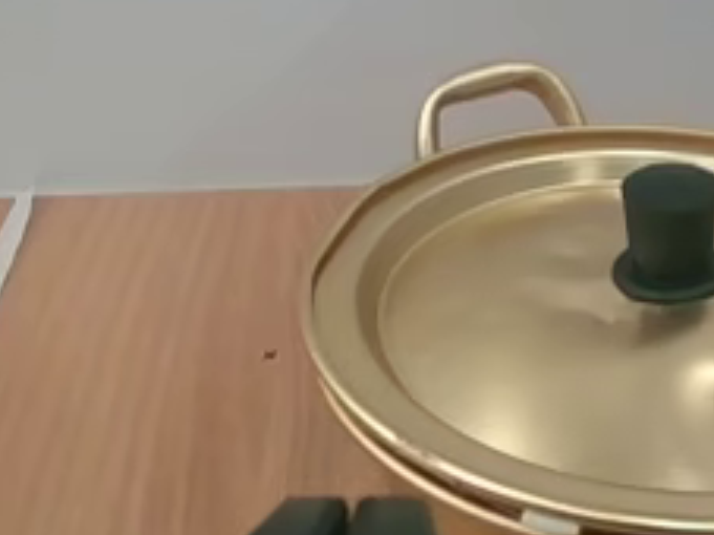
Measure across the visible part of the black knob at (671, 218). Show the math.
Physical size ≈ 3.4 cm
Edges: (671, 162), (671, 306)
Size in pixels = 306 − 162 = 144 px
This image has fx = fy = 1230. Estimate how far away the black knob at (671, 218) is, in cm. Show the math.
Distance = focal length × physical size / size in pixels = 1230 × 3.4 / 144 = 29.0 cm
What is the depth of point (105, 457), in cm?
35.5
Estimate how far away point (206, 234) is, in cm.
46.6
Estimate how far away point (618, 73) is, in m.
0.481
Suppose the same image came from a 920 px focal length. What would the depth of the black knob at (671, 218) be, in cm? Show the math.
Distance = focal length × physical size / size in pixels = 920 × 3.4 / 144 = 21.7 cm
